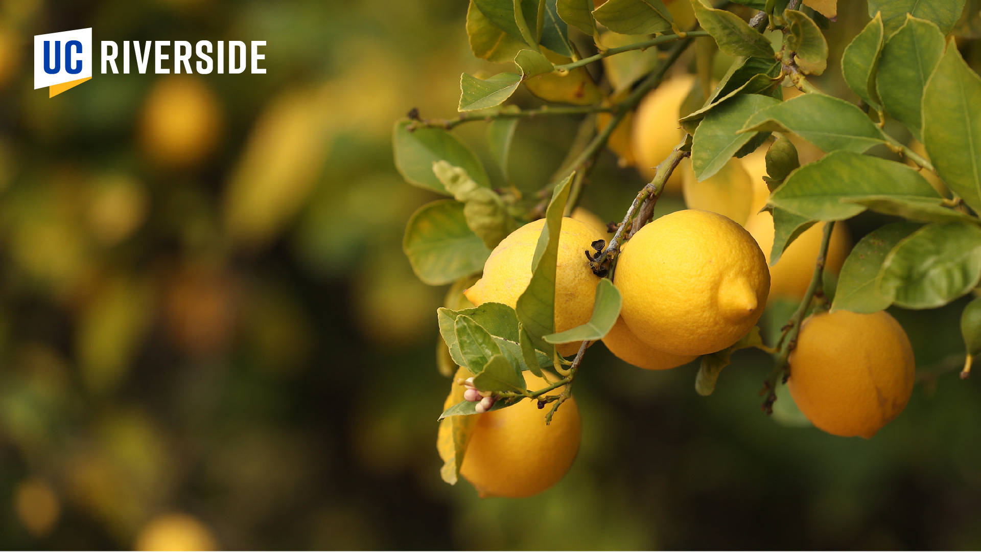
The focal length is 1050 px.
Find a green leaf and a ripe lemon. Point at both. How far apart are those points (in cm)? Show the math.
Green leaf: pixel (544, 275), depth ≈ 40.1 cm
Ripe lemon: pixel (693, 282), depth ≈ 41.3 cm
Gap across the image ≈ 5.9 cm
Depth gap = 41.3 - 40.1 = 1.2 cm
Distance = √(gap across the image² + depth gap²) = √(5.9² + 1.2²) = 6.0 cm
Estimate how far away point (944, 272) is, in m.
0.361
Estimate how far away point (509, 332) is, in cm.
43.7
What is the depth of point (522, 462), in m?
0.494
